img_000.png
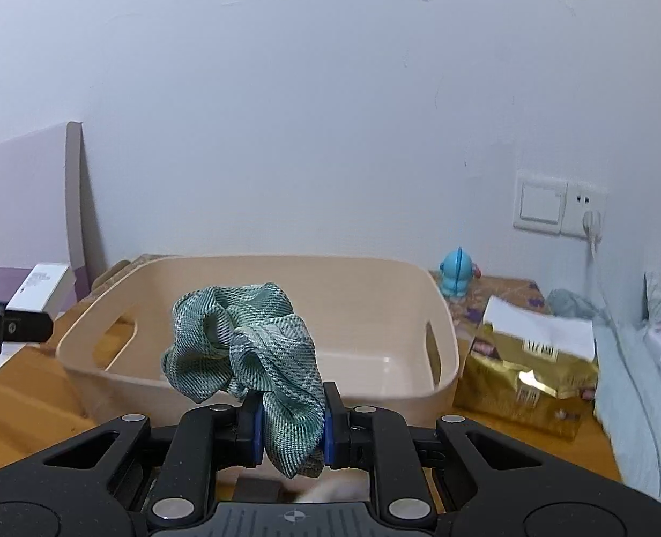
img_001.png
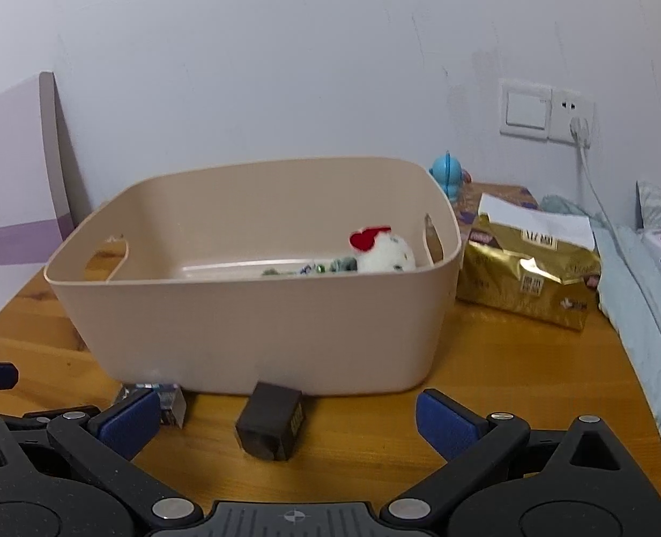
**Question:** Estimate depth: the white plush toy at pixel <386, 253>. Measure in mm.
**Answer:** roughly 318 mm

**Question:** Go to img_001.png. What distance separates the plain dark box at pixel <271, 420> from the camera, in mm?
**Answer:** roughly 235 mm

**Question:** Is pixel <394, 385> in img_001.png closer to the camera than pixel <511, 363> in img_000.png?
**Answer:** yes

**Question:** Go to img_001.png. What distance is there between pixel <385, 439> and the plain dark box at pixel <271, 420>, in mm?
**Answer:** roughly 80 mm

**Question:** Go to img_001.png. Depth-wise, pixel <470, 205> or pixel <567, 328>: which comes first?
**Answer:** pixel <567, 328>

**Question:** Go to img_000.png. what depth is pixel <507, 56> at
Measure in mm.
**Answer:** roughly 500 mm

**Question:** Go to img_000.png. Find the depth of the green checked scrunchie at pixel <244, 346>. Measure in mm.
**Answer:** roughly 115 mm

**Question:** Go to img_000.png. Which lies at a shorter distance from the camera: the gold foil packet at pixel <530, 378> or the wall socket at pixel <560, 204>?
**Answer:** the gold foil packet

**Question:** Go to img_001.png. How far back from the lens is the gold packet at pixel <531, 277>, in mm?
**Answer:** roughly 318 mm

